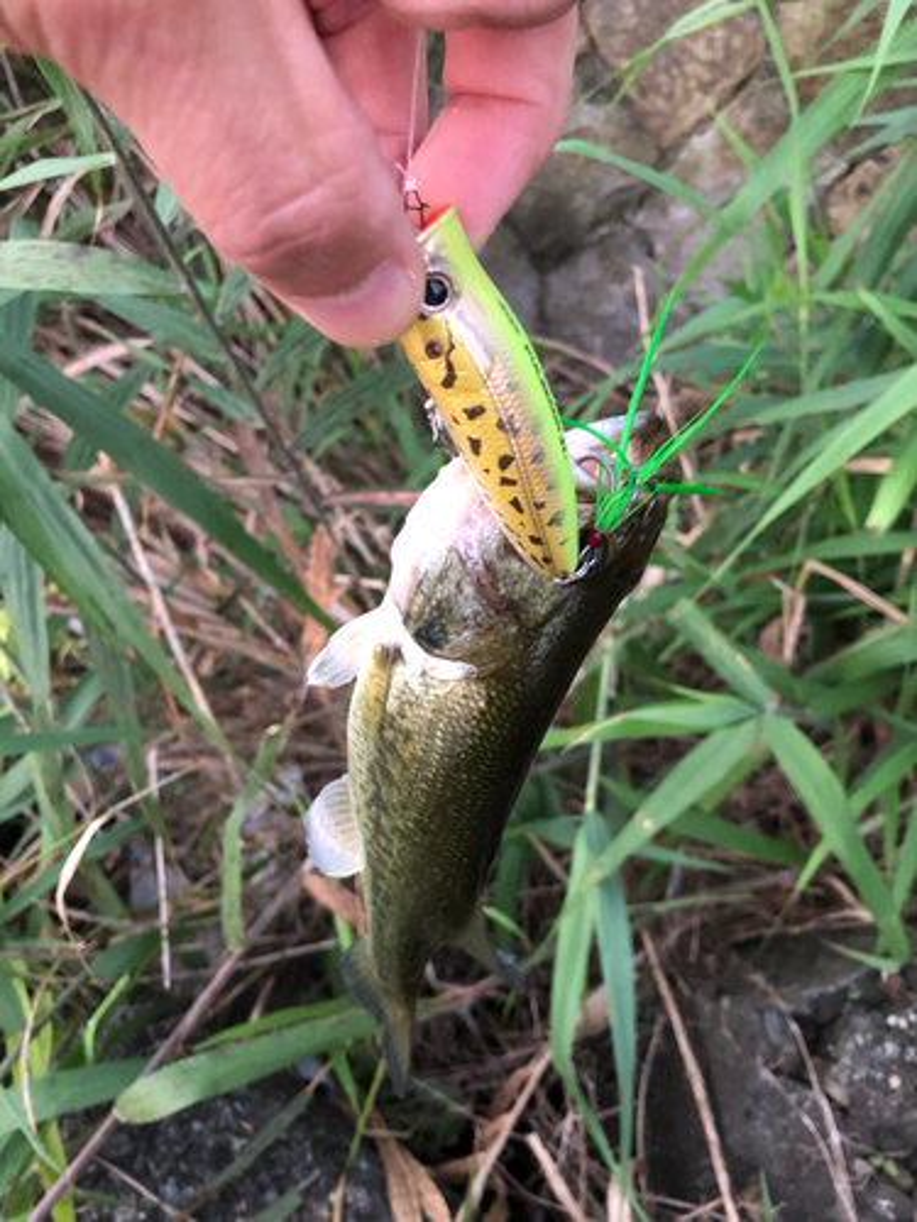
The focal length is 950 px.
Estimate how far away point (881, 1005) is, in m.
0.300
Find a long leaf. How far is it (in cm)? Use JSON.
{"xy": [235, 1066], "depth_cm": 24.9}
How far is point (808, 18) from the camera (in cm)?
34.8
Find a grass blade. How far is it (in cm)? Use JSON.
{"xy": [837, 824], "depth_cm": 23.5}
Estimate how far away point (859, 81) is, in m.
0.223
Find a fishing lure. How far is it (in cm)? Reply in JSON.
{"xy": [495, 399], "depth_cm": 14.3}
